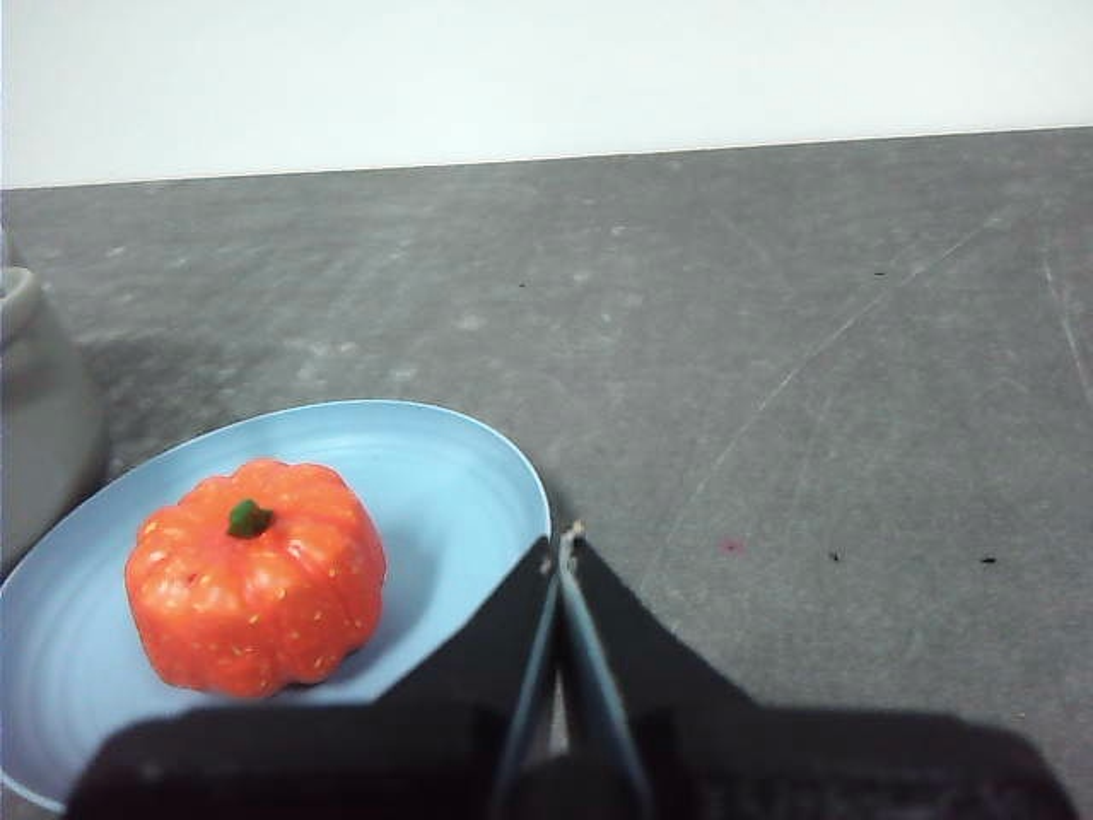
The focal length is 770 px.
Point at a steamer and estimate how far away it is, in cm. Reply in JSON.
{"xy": [35, 412], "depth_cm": 29.5}
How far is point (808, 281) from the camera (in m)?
0.47
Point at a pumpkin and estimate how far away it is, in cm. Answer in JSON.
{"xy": [257, 579], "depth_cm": 22.8}
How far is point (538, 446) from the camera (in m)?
0.36
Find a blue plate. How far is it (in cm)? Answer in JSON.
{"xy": [461, 477], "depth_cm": 33.4}
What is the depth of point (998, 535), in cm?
28.6
